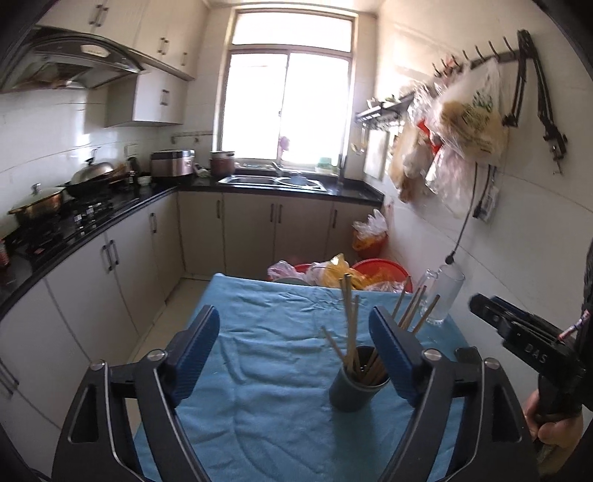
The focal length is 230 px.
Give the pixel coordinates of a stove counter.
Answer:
[74, 230]

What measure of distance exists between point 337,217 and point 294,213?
0.290 m

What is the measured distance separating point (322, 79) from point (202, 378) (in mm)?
2170

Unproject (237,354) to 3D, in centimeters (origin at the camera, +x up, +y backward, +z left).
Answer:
(-20.7, -39.6, 11.1)

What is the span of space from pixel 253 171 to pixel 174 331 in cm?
141.0

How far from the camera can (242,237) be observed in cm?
157.1

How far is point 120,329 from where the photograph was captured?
85.2 centimetres

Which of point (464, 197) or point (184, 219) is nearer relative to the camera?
point (464, 197)

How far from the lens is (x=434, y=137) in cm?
64.4

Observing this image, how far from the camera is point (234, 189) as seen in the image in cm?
142.1

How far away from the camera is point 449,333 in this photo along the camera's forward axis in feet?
1.571

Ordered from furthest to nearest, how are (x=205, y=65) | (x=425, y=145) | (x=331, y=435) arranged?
1. (x=205, y=65)
2. (x=425, y=145)
3. (x=331, y=435)

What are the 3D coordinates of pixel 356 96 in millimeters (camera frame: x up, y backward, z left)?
(1275, -1584, -524)

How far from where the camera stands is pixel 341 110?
67.97 inches

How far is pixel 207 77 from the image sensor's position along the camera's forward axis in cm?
149.0

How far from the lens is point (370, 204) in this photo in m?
1.443

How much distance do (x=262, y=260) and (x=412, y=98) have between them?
55.36 inches

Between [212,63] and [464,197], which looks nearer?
[464,197]
